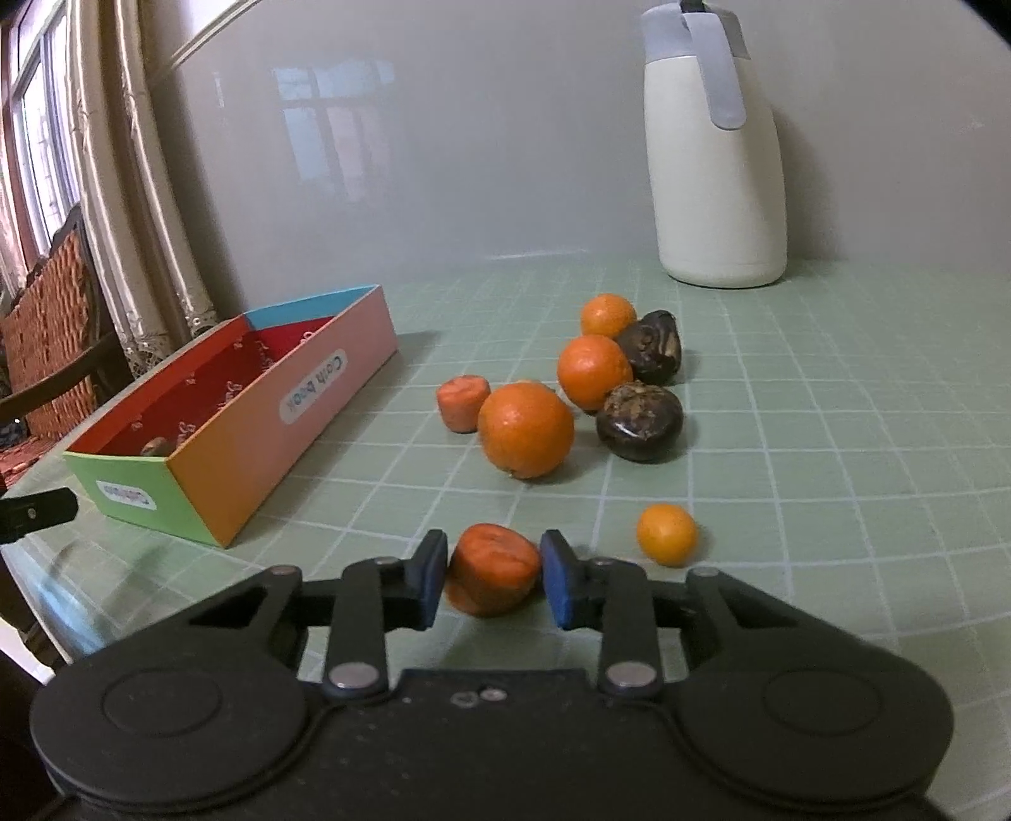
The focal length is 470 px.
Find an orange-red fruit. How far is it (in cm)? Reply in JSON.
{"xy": [524, 425], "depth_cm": 19.0}
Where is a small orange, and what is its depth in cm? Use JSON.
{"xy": [665, 531], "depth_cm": 14.8}
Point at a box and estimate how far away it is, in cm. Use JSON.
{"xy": [247, 397], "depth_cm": 22.5}
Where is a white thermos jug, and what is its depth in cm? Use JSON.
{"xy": [745, 212], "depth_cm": 32.1}
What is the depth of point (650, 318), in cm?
25.6
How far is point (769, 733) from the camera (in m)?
0.040
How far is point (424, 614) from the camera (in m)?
0.097
